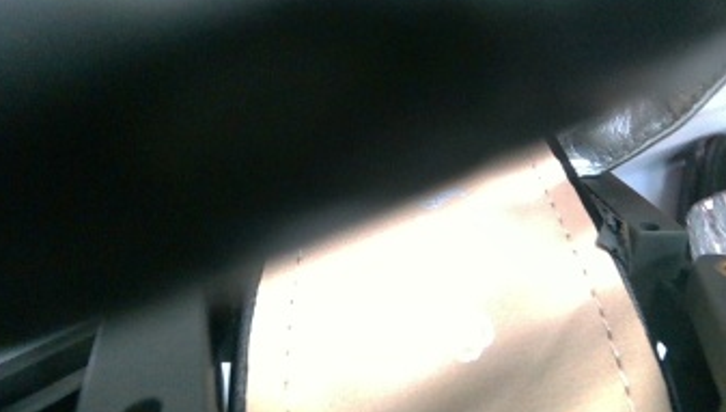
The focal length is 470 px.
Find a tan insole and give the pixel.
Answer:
(442,290)

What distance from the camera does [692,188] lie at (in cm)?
16.4

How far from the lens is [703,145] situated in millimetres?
173

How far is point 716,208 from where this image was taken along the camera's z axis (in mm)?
144

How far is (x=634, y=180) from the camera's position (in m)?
0.177

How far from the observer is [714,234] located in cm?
14.0
